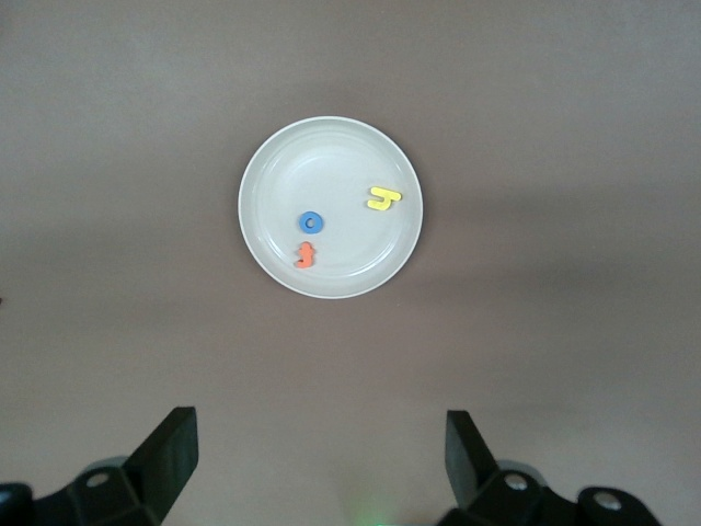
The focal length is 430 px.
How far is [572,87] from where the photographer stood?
43.3 centimetres

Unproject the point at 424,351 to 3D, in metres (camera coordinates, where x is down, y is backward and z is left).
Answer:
(0.109, -0.532, -0.089)

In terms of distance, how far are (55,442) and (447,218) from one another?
61.6 cm

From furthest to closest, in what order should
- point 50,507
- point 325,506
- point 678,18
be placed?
1. point 325,506
2. point 678,18
3. point 50,507

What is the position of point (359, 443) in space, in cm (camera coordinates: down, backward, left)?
(24.5, -58.0, -0.9)

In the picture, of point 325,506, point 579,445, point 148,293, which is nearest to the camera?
point 148,293

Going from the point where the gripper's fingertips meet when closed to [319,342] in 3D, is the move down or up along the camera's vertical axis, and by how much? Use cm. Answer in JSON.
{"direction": "down", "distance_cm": 3.8}

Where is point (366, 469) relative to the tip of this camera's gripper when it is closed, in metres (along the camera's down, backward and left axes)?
(0.229, -0.431, -0.029)

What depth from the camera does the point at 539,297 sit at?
50.6 centimetres

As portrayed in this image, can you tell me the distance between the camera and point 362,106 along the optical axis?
1.454 ft

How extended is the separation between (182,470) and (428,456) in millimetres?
516

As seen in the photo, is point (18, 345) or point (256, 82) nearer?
point (256, 82)

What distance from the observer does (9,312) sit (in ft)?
1.733

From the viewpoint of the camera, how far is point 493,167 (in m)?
0.460

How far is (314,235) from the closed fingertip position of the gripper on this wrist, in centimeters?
33.3

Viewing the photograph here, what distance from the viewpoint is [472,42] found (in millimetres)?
422

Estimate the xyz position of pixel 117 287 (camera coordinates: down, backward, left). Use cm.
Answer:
(2.8, -51.5, 28.8)

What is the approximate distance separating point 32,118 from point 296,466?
0.536 meters

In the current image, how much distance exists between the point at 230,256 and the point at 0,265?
28.3 centimetres

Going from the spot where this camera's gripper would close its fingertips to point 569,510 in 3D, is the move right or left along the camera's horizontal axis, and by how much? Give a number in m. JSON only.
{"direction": "right", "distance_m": 0.062}

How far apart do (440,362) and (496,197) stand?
0.214m

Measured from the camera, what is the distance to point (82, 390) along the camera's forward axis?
0.563 metres

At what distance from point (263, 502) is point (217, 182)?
0.466m

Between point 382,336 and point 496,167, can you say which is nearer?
point 496,167

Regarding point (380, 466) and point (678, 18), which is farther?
point (380, 466)

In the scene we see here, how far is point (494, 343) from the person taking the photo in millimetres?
527

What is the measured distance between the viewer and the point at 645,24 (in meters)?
0.415
